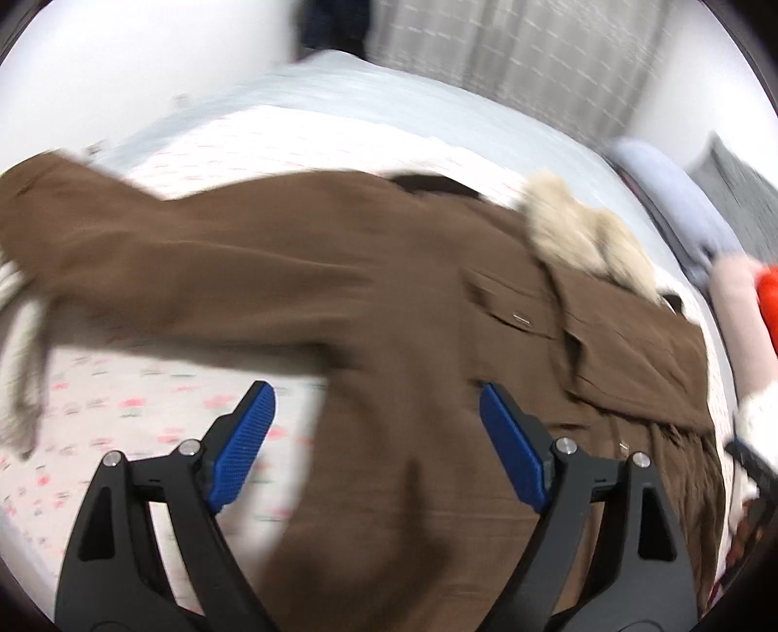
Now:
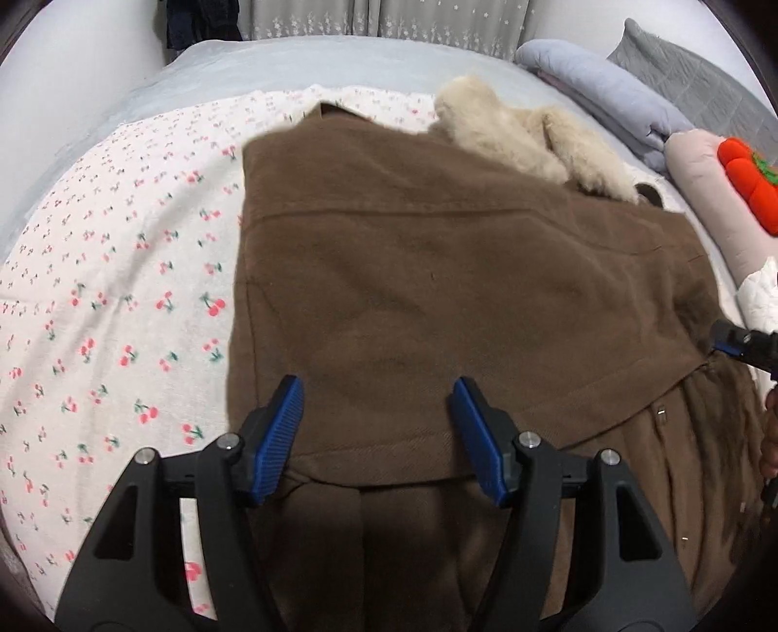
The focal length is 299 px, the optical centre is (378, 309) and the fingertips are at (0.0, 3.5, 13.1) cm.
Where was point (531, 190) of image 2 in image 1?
[569, 271]
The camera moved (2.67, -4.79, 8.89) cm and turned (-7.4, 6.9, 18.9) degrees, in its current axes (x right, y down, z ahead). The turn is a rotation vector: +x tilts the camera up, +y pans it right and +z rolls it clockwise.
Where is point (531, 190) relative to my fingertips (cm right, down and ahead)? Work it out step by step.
Match in image 1: (569, 271)
Lens distortion: too large to triangulate
Estimated depth ≈ 17.1 cm
Right of the camera ≈ 10.4 cm
Down from the camera ≈ -8.0 cm
Offset = (right, down, depth) - fingertips = (10.4, -8.0, 17.1) - (0.0, 3.5, 13.1) = (10.4, -11.5, 4.0) cm
Would closing now pinch that exact spot? no
